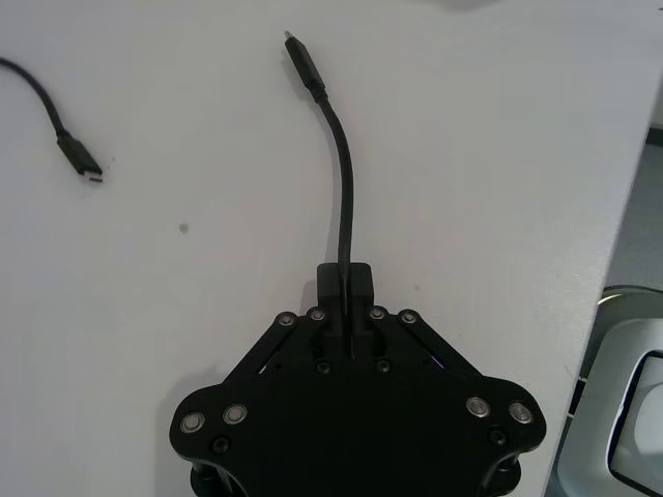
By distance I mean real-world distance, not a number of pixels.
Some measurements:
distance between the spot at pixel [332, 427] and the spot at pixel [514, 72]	204 mm
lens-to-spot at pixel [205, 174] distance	197 mm
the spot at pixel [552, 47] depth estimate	218 mm
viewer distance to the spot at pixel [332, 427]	96 mm
